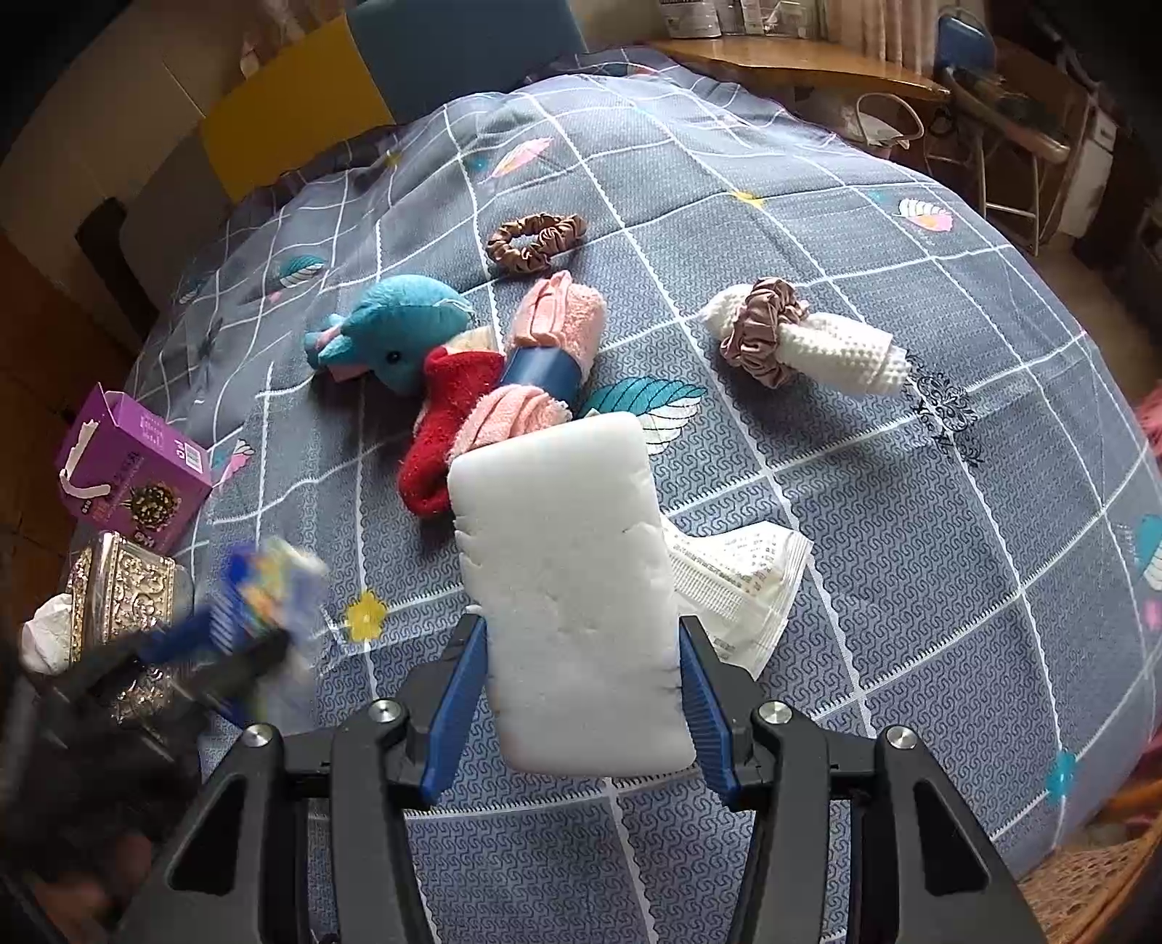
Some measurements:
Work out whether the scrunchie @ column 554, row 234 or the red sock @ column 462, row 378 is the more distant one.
scrunchie
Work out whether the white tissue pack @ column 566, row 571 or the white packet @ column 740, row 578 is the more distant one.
white packet
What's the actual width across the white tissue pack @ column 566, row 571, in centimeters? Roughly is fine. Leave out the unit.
5
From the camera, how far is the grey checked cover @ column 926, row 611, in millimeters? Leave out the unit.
145
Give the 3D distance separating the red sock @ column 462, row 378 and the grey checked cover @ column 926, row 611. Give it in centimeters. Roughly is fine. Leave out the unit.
25
